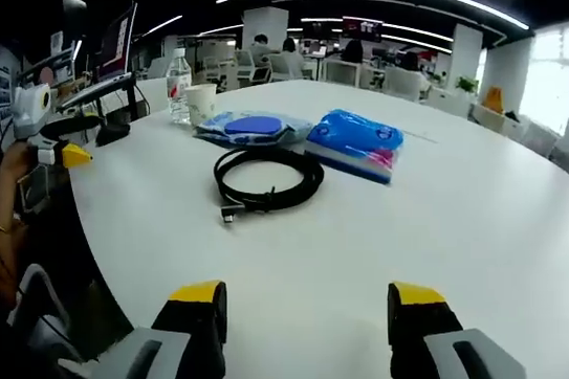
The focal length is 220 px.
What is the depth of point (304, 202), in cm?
23.5
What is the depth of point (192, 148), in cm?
34.0
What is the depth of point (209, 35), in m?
4.38
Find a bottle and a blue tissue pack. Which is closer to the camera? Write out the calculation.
Bottle: pixel (179, 77), depth ≈ 39.8 cm
Blue tissue pack: pixel (358, 146), depth ≈ 28.7 cm
Compare the depths: 28.7 < 39.8
Answer: blue tissue pack
